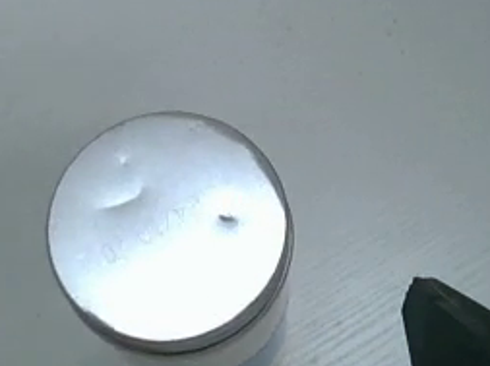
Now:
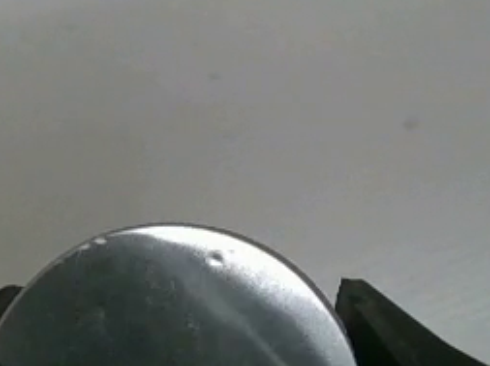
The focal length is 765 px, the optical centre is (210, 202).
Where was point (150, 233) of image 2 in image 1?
moved
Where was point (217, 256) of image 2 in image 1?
moved
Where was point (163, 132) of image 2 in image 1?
out of view
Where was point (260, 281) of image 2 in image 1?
moved
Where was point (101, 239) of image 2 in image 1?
moved
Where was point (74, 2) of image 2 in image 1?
out of view
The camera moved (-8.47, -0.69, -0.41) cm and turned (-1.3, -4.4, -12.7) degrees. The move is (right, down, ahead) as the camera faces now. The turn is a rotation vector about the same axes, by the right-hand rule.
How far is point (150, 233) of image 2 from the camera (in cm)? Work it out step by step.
Match in image 1: it moved, so can't triangulate
Depth by eye ~ 11.2 cm
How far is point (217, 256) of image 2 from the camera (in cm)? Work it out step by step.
Match in image 1: it moved, so can't triangulate
Depth by eye ~ 10.9 cm
